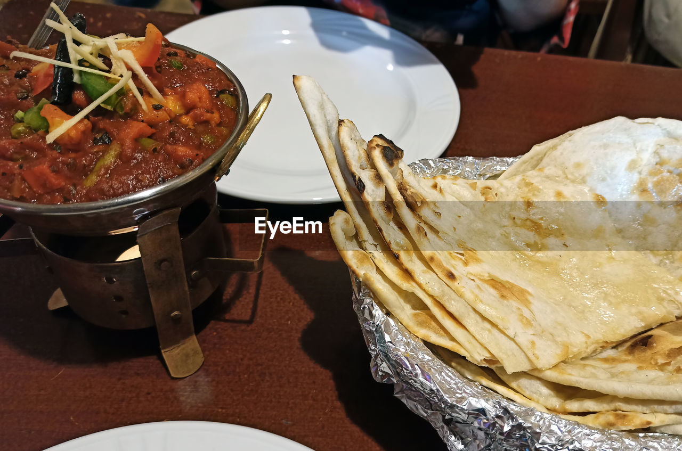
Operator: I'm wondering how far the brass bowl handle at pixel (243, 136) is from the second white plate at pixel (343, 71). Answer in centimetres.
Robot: 26.7 centimetres.
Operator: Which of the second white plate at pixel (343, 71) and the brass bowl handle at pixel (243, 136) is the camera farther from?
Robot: The second white plate.
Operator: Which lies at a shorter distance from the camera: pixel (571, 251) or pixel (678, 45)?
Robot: Pixel (571, 251).
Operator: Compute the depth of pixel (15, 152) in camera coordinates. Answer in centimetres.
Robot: 30.5 centimetres.
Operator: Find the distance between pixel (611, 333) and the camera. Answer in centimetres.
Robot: 30.9 centimetres.
